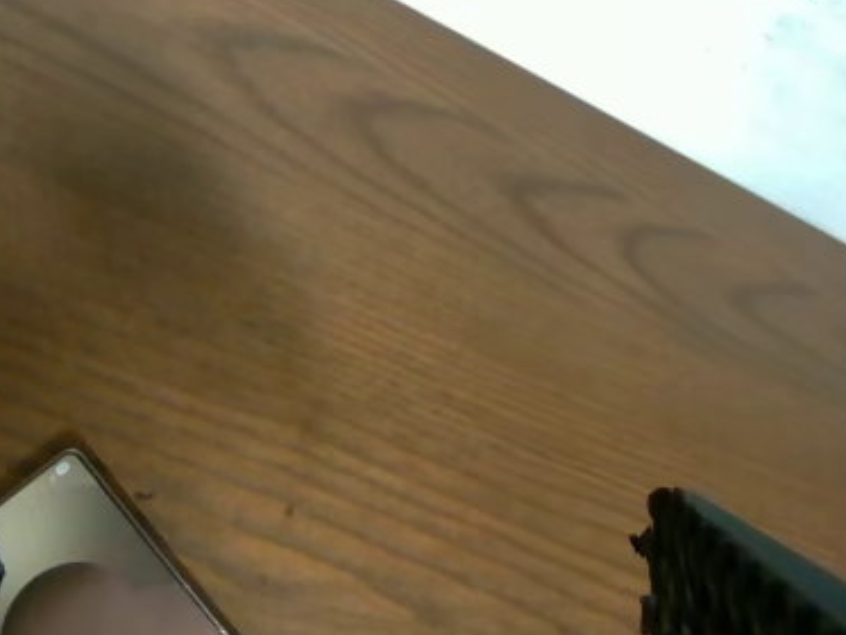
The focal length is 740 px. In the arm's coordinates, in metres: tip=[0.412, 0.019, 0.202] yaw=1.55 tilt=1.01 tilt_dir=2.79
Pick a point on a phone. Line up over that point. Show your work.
Phone: at (98, 611)
Going straight down, the gripper lands at: (63, 596)
Offset right in the picture ≈ 0.013 m
Offset up in the picture ≈ -0.004 m
Picture right, in the arm's axes = (cos(yaw), sin(yaw)) = (cos(1.55), sin(1.55)) = (0.021, 1.000)
Picture up, in the arm's axes = (-sin(yaw), cos(yaw)) = (-1.000, 0.021)
Move = offset right × picture right + offset up × picture up = 0.013 × (0.021, 1.000) + (-0.004) × (-1.000, 0.021) = (0.004, 0.013) m
Target = tip + move = (0.412, 0.019) + (0.004, 0.013) = (0.416, 0.032) m
Distance to move = √(0.004² + 0.013²) = 0.014 m
Lined up already (within 0.02 m)? 0.014 < 0.02, so yes
